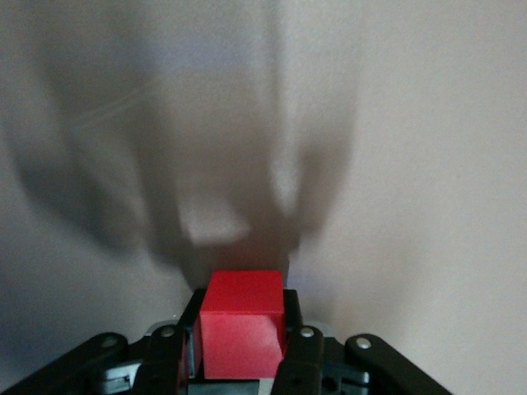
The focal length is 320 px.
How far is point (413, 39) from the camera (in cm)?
12.2
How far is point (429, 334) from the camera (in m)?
0.20
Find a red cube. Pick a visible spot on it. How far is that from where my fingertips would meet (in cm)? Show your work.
Where the fingertips would meet: at (246, 321), depth ≈ 16.4 cm
Red cube: at (242, 308), depth ≈ 12.7 cm
Forward = object depth − fingertip depth = 12.7 − 16.4 = -3.7 cm
Right of the fingertips ≈ 0.1 cm
Down from the fingertips ≈ -1.9 cm
Total distance = √(forward² + right² + down²) = √((-3.7)² + 0.1² + (-1.9)²) = 4.2 cm
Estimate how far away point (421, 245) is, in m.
0.17
